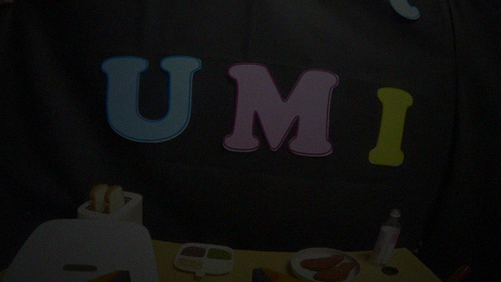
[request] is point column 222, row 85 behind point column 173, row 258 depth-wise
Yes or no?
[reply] Yes.
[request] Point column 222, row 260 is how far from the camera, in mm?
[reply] Approx. 691 millimeters.
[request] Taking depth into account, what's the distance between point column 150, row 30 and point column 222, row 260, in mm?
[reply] Approx. 828 millimeters.
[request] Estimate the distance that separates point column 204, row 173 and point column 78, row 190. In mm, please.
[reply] Approx. 446 millimeters.
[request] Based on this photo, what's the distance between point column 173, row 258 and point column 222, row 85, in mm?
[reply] Approx. 599 millimeters.
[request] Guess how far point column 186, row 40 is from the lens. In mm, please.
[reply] Approx. 816 millimeters.
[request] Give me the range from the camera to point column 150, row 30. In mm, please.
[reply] Approx. 796 millimeters.
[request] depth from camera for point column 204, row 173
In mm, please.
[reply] Approx. 852 millimeters.
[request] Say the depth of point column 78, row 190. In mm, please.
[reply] Approx. 793 millimeters.
